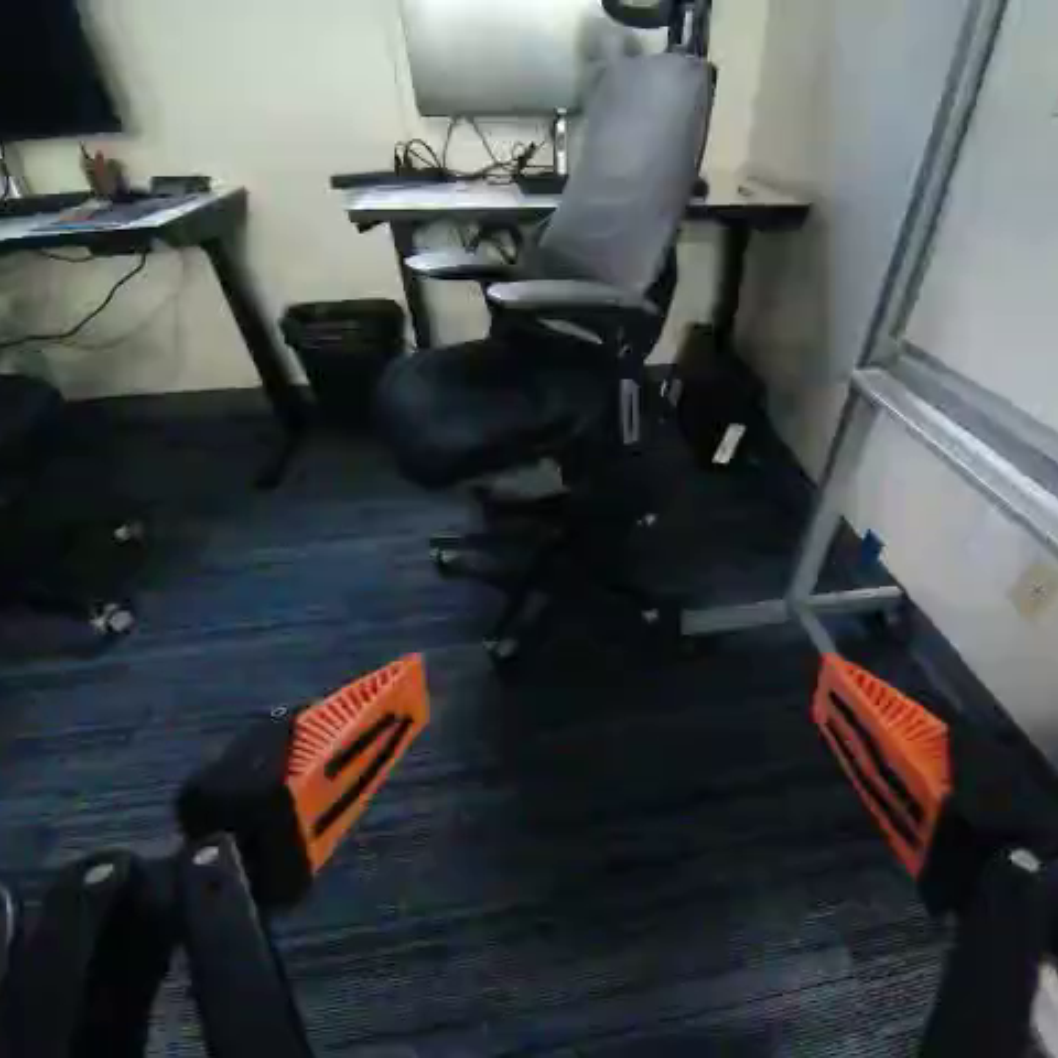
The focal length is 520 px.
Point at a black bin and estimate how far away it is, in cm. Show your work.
Position in the image: (347, 342)
Edges: (341, 303), (341, 426)
Size in the image = 426 - 303 = 123 px
Real size ≈ 41.9 cm
Depth = focal length × real size / size in the image = 520 × 41.9 / 123 = 177.1 cm
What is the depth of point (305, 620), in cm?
127.0
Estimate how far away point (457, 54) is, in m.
1.377
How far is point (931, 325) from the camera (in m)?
0.725
